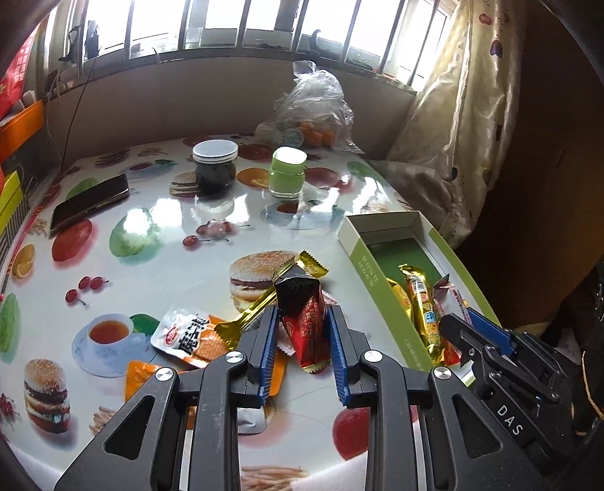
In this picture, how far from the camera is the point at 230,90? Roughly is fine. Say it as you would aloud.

forty-three centimetres

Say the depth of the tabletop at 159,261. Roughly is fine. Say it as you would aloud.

twenty-three centimetres

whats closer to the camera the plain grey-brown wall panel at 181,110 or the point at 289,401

the point at 289,401

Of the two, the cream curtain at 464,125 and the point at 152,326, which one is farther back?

the cream curtain at 464,125

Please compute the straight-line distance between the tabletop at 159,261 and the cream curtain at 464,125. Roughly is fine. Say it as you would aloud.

seventy-eight centimetres

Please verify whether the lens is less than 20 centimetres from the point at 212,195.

no

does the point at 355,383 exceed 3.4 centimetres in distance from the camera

yes

